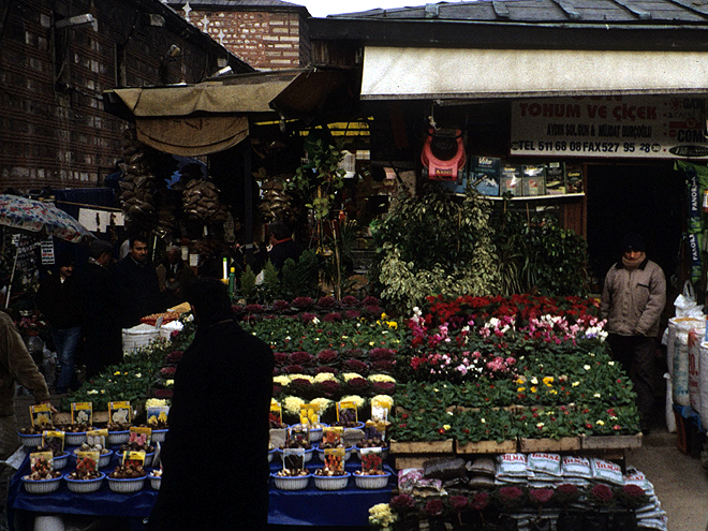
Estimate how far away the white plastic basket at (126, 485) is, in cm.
518.8
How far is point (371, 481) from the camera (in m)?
5.23
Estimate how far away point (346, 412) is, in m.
5.92
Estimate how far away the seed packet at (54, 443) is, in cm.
565.2
